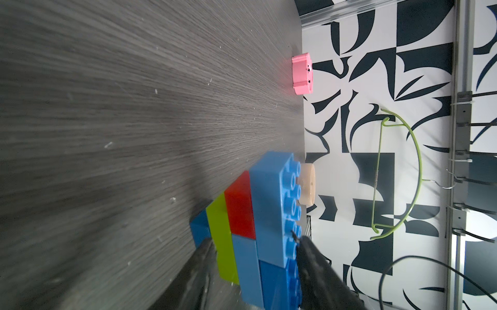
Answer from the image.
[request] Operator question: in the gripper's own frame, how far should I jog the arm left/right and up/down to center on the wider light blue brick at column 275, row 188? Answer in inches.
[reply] 0.5 in right, 1.0 in up
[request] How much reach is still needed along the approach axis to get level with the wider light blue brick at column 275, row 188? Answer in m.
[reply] 0.014 m
